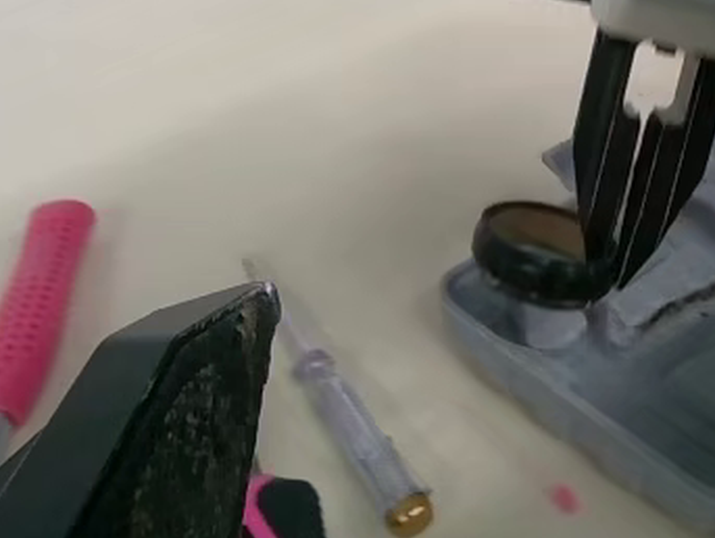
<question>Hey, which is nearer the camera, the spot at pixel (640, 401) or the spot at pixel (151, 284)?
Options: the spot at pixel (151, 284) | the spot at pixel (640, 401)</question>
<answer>the spot at pixel (640, 401)</answer>
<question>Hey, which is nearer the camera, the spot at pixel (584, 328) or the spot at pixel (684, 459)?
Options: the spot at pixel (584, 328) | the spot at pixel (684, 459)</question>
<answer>the spot at pixel (684, 459)</answer>
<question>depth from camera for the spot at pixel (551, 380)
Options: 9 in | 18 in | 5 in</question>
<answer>9 in</answer>
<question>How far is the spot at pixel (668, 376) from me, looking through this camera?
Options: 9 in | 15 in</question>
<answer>9 in</answer>
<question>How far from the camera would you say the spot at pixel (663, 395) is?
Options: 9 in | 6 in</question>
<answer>9 in</answer>
